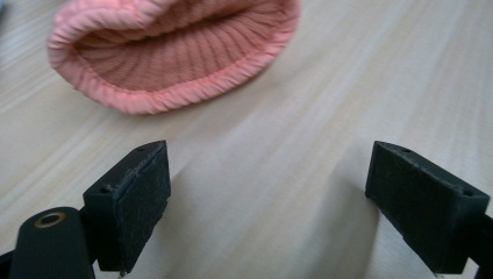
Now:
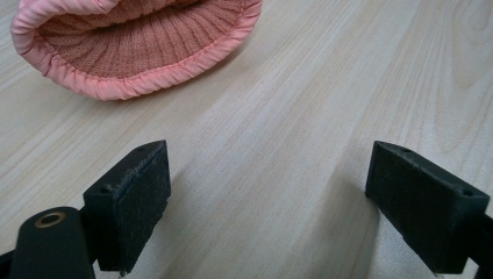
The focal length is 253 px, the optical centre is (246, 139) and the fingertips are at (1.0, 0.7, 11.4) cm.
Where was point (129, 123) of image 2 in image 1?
[156, 137]
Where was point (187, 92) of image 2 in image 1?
[216, 107]
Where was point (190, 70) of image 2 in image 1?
[220, 84]
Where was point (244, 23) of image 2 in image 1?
[279, 38]
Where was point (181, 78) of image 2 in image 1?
[212, 93]
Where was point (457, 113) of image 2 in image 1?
out of view
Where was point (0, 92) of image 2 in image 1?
[27, 99]
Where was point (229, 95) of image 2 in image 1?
[258, 111]
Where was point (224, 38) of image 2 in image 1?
[257, 53]
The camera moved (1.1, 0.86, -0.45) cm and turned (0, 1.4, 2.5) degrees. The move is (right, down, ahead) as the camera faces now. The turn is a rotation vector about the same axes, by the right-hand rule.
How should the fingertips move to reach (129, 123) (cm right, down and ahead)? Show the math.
Match in image 1: (156, 137)
Lens distortion: small
With the camera's turn undone = (156, 137) rotated by (0, -1.4, -2.5) degrees = (149, 141)
Disparity in x = 149 − 129 = 20 px
Pixels from centre = 149 − 246 = -97 px
Depth = (focal length × move right − pixels from centre × move ahead) ÷ disparity = (253 × 1.1 − (-97) × (-0.45)) ÷ 20 = (278.3 − 43.65) ÷ 20 = 234.65 ÷ 20 = 11.7 cm
Right of the camera = (x − centre x) × depth ÷ focal length = (129 − 246) × 11.7 ÷ 253 = -5.4 cm
Down from the camera = (y − centre y) × depth ÷ focal length = (123 − 139) × 11.7 ÷ 253 = -0.7 cm
From the fingertips = (right, down, depth) − fingertips = (-5.4, -0.7, 11.7) − (1.0, 0.7, 11.4) = (-6.4, -1.4, 0.3) cm
If I closed now, would that point be between the fingertips? no
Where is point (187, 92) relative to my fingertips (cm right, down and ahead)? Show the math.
Match in image 1: (216, 107)
Lens distortion: small
With the camera's turn undone = (216, 107) rotated by (0, -1.4, -2.5) degrees = (208, 108)
Disparity in x = 208 − 187 = 21 px
Pixels from centre = 208 − 246 = -38 px
Depth = (focal length × move right − pixels from centre × move ahead) ÷ disparity = (253 × 1.1 − (-38) × (-0.45)) ÷ 21 = (278.3 − 17.1) ÷ 21 = 261.2 ÷ 21 = 12.4 cm
Right of the camera = (x − centre x) × depth ÷ focal length = (187 − 246) × 12.4 ÷ 253 = -2.9 cm
Down from the camera = (y − centre y) × depth ÷ focal length = (92 − 139) × 12.4 ÷ 253 = -2.3 cm
From the fingertips = (right, down, depth) − fingertips = (-2.9, -2.3, 12.4) − (1.0, 0.7, 11.4) = (-3.9, -3.0, 1.0) cm
If I closed now, would that point be between the fingertips? no
